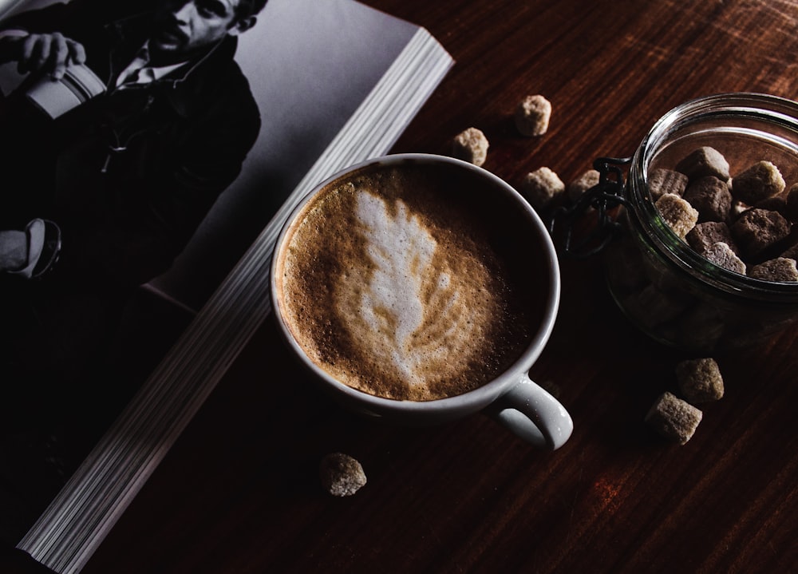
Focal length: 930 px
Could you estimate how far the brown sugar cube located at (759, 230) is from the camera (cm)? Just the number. 32.9
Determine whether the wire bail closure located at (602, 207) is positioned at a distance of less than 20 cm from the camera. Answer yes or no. no
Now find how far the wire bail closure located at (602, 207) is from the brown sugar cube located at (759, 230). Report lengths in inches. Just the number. 2.2
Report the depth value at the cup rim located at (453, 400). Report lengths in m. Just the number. 0.291
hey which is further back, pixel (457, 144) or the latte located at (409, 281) pixel (457, 144)
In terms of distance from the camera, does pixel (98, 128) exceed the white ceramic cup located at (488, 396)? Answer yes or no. yes
